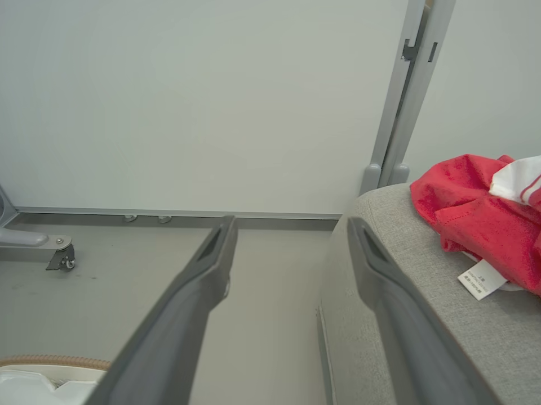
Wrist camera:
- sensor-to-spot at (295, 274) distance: 26.9 inches.
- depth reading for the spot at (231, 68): 21.2 inches.
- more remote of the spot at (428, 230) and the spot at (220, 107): The spot at (220, 107).
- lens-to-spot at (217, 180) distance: 27.3 inches.
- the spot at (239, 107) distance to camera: 23.0 inches.
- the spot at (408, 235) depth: 12.0 inches.
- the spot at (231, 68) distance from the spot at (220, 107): 3.2 inches.
